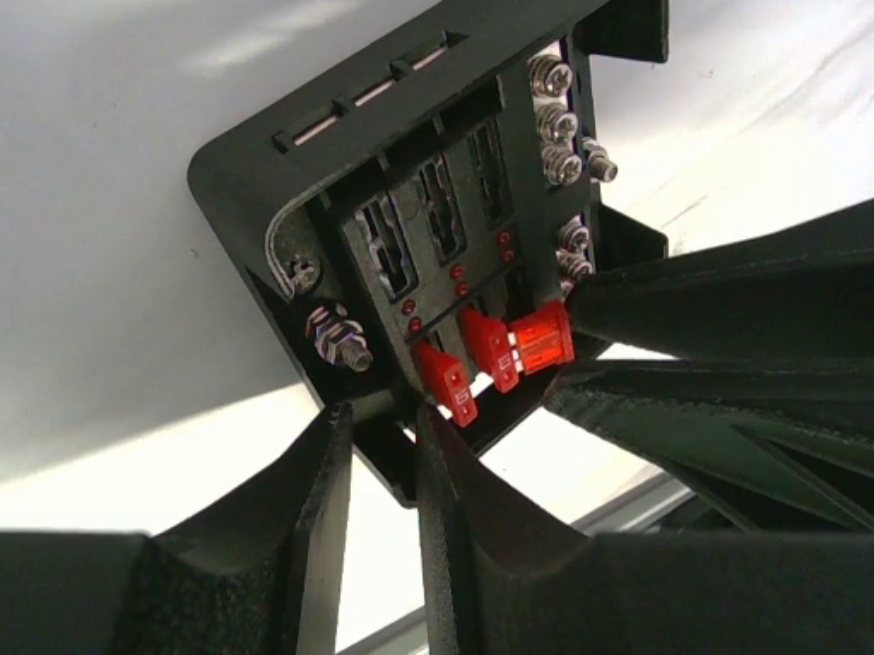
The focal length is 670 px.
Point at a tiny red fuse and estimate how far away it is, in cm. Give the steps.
Location: (544, 344)
Edge pixels: (514, 345), (568, 329)
Apparent size = √((568 - 514)² + (345 - 329)²) = 56 px
Actual size ≈ 1.3 cm
Depth = focal length × actual size / apparent size = 670 × 1.3 / 56 = 15.6 cm
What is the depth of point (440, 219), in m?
0.130
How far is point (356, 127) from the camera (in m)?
0.110
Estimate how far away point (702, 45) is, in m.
0.190
